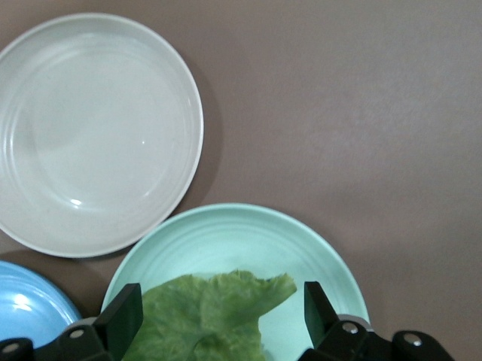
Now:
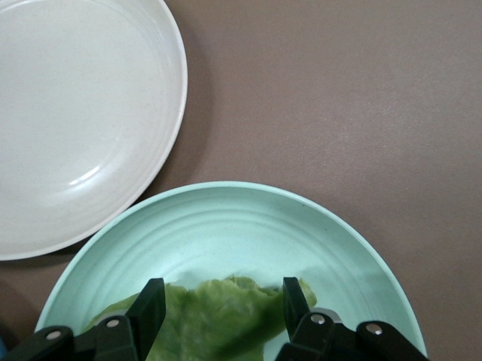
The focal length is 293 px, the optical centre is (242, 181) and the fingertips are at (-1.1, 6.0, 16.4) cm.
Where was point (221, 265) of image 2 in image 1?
[228, 261]
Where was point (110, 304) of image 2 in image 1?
[150, 288]
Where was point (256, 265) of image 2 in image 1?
[254, 262]
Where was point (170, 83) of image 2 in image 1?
[190, 123]
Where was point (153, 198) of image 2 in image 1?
[180, 215]
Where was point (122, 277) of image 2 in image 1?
[157, 269]
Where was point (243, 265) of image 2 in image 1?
[245, 261]
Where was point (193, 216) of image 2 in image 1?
[209, 226]
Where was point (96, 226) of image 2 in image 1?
[140, 234]
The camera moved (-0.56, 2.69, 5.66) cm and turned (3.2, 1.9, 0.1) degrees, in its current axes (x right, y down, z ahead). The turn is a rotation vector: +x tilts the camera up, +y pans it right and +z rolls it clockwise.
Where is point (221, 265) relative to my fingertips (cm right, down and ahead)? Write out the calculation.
In image 1: (228, 261)
Lens distortion: small
With the camera's turn undone = (228, 261) rotated by (-3.2, -1.9, -0.1) degrees = (218, 279)
Disparity in y = 279 - 265 = 14 px
Pixels from centre = 279 - 181 = 98 px
Depth = (focal length × move down - pixels from centre × move ahead) / disparity = (293 × 2.69 - 98 × 5.66) / 14 = (788.17 - 554.68) / 14 = 233.49 / 14 = 16.7 cm
Right of the camera = (x - centre x) × depth / focal length = (221 - 242) × 16.7 / 293 = -1.2 cm
Down from the camera = (y - centre y) × depth / focal length = (265 - 181) × 16.7 / 293 = 4.8 cm
From the fingertips = (right, down, depth) - fingertips = (-1.2, 4.8, 16.7) - (-1.1, 6.0, 16.4) = (-0.1, -1.2, 0.3) cm
Between the fingers? maybe
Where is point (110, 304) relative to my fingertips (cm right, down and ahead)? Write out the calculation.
In image 1: (150, 288)
Lens distortion: small
With the camera's turn undone = (150, 288) rotated by (-3.2, -1.9, -0.1) degrees = (137, 308)
Disparity in x = 137 - 110 = 27 px
Pixels from centre = 137 - 242 = -105 px
Depth = (focal length × move right - pixels from centre × move ahead) / disparity = (293 × (-0.56) - (-105) × 5.66) / 27 = (-164.08 - (-594.3)) / 27 = 430.22 / 27 = 15.9 cm
Right of the camera ≈ -7.3 cm
Down from the camera ≈ 6.8 cm
From the fingertips = (right, down, depth) - fingertips = (-7.3, 6.8, 15.9) - (-1.1, 6.0, 16.4) = (-6.2, 0.8, -0.5) cm
Between the fingers? no
